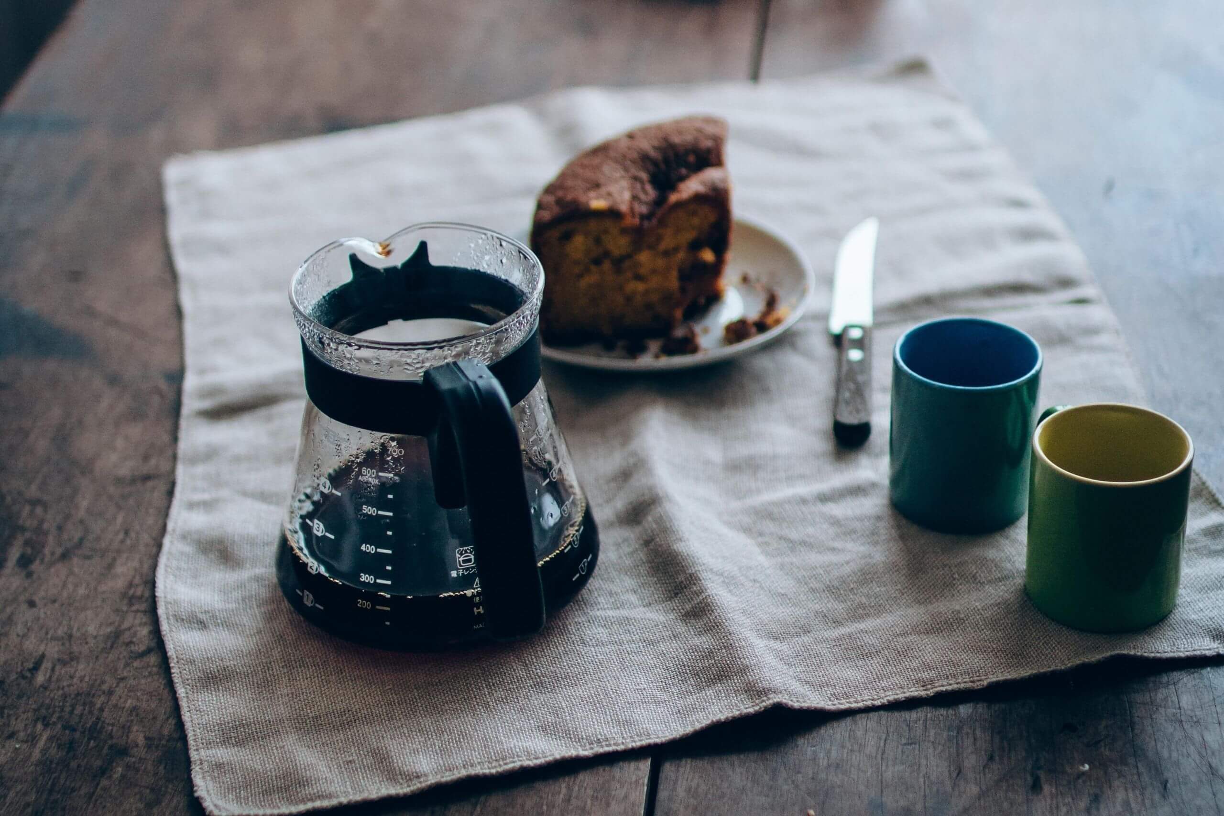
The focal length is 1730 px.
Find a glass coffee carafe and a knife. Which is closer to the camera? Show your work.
Glass coffee carafe: pixel (427, 444), depth ≈ 65.4 cm
Knife: pixel (853, 333), depth ≈ 85.3 cm
Comparison: 65.4 < 85.3
Answer: glass coffee carafe
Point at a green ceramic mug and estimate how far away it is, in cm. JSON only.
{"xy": [1108, 516], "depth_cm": 65.5}
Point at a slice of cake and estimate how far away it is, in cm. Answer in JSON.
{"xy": [634, 231], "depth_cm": 86.9}
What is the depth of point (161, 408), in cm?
85.8
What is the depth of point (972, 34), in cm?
121.9
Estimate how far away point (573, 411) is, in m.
0.85
